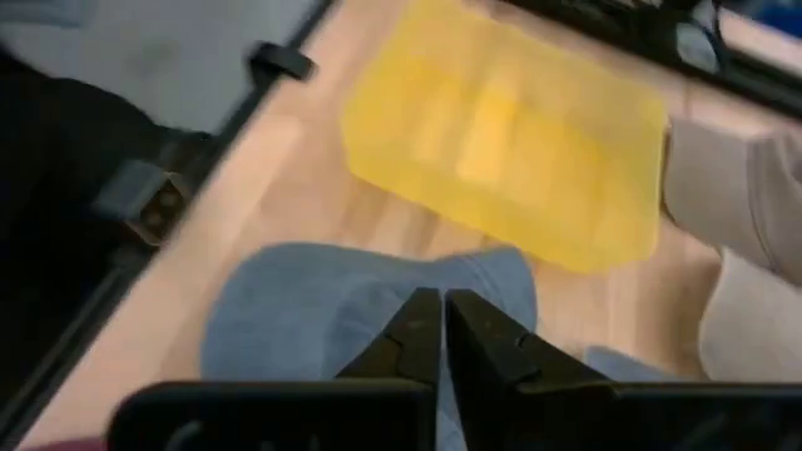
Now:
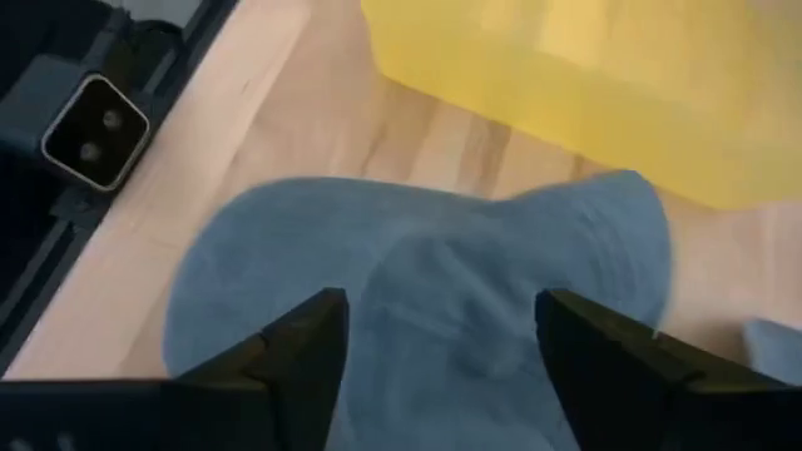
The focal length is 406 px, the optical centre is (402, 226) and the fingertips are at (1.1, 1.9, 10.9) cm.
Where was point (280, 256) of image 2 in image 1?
[283, 291]
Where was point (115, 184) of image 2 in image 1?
[161, 242]
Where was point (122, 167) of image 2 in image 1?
[167, 231]
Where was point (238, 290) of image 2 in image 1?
[255, 312]
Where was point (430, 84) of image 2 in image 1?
[386, 183]
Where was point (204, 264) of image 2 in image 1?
[233, 299]
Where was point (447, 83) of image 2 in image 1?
[397, 184]
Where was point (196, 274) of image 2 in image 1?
[227, 305]
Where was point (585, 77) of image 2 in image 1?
[486, 193]
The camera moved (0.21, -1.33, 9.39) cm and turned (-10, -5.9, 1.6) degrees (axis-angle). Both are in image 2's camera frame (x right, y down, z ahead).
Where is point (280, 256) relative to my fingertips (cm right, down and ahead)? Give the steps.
Match in image 1: (283, 291)
Lens distortion: small
Corrected for the turn = (283, 291) rotated by (10, 5.9, -1.6) degrees = (329, 221)
Parallax in x = 329 - 280 = 49 px
Pixels from centre = 329 - 402 = -73 px
Depth = (focal length × move right - pixels from centre × move ahead) / parallax = (406 × 0.21 - (-73) × 9.39) / 49 = (85.26 - (-685.47)) / 49 = 770.73 / 49 = 15.7 cm
Right of the camera = (x - centre x) × depth / focal length = (280 - 402) × 15.7 / 406 = -4.7 cm
Down from the camera = (y - centre y) × depth / focal length = (256 - 226) × 15.7 / 406 = 1.2 cm
Offset = (right, down, depth) - fingertips = (-4.7, 1.2, 15.7) - (1.1, 1.9, 10.9) = (-5.8, -0.7, 4.8) cm
Between the fingers? no
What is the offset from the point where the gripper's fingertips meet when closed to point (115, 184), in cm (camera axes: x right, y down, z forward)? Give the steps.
Match in image 1: (161, 242)
Lens distortion: small
Corrected for the turn = (161, 242) rotated by (10, 5.9, -1.6) degrees = (213, 178)
Parallax in x = 213 - 115 = 98 px
Pixels from centre = 213 - 402 = -189 px
Depth = (focal length × move right - pixels from centre × move ahead) / parallax = (406 × 0.21 - (-189) × 9.39) / 98 = (85.26 - (-1774.71)) / 98 = 1859.97 / 98 = 19.0 cm
Right of the camera ≈ -13.6 cm
Down from the camera ≈ -2.0 cm
Offset = (right, down, depth) - fingertips = (-13.6, -2.0, 19.0) - (1.1, 1.9, 10.9) = (-14.7, -3.9, 8.1) cm
Between the fingers? no
